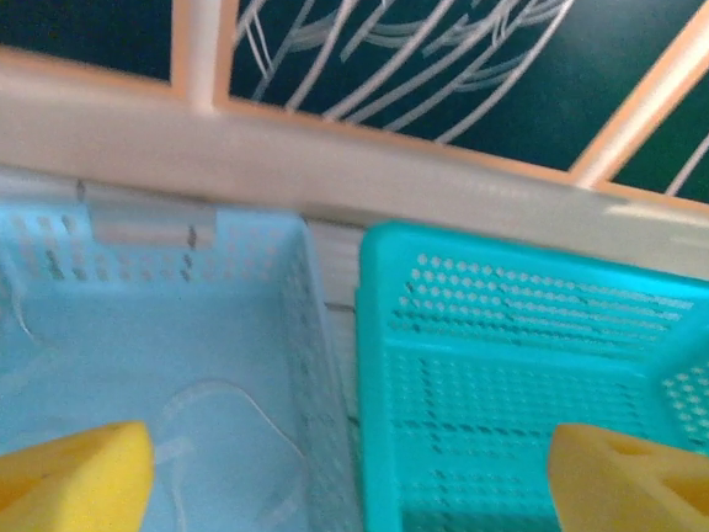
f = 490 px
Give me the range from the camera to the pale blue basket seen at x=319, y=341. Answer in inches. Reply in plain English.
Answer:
Approximately 11.9 inches.
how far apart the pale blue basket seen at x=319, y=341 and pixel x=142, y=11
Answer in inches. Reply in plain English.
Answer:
Around 9.7 inches.
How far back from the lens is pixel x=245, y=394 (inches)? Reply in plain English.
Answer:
I'd estimate 13.3 inches.
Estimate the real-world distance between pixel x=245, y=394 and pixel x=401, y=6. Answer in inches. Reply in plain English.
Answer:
That's roughly 11.3 inches.
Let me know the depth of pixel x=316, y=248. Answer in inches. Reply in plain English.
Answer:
Pixel x=316, y=248 sits about 17.8 inches away.
